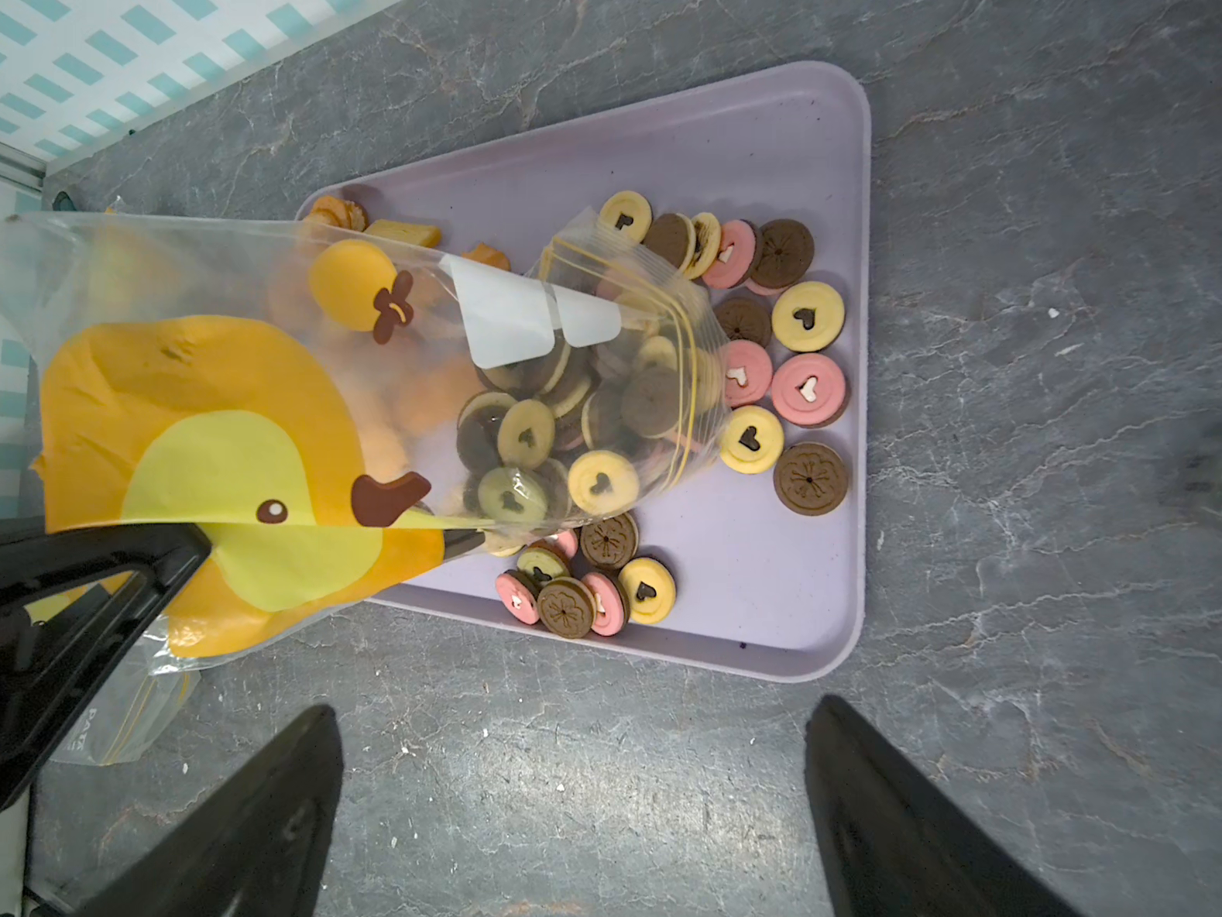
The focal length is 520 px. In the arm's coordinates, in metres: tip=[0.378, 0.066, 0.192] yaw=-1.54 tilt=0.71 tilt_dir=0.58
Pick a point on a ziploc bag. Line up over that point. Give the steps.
Ziploc bag: at (338, 395)
Going straight down, the gripper lands at: (717, 605)
Error right in the image ~ -0.083 m
Error up in the image ~ 0.073 m
Image right, in the arm's axes = (cos(yaw), sin(yaw)) = (cos(-1.54), sin(-1.54)) = (0.031, -1.000)
Image up, in the arm's axes = (-sin(yaw), cos(yaw)) = (1.000, 0.031)
Move = error right * image right + error up * image up = -0.083 * (0.031, -1.000) + 0.073 * (1.000, 0.031) = (0.070, 0.085) m
Goal = tip + move = (0.378, 0.066) + (0.070, 0.085) = (0.448, 0.151) m
Length of the move = sqrt(0.070**2 + 0.085**2) = 0.110 m
Lined up before moving (within 0.02 m)? 0.110 >= 0.02, so no
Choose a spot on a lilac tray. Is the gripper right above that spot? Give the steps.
Lilac tray: at (756, 146)
Going straight down, the gripper lands at: (717, 605)
Error right in the image ~ 0.028 m
Error up in the image ~ 0.215 m
Image right, in the arm's axes = (cos(yaw), sin(yaw)) = (cos(-1.54), sin(-1.54)) = (0.031, -1.000)
Image up, in the arm's axes = (-sin(yaw), cos(yaw)) = (1.000, 0.031)
Move = error right * image right + error up * image up = 0.028 * (0.031, -1.000) + 0.215 * (1.000, 0.031) = (0.216, -0.021) m
Goal = tip + move = (0.378, 0.066) + (0.216, -0.021) = (0.594, 0.045) m
Length of the move = sqrt(0.216**2 + (-0.021)**2) = 0.217 m
Lined up (within 0.02 m)? 0.217 >= 0.02, so no
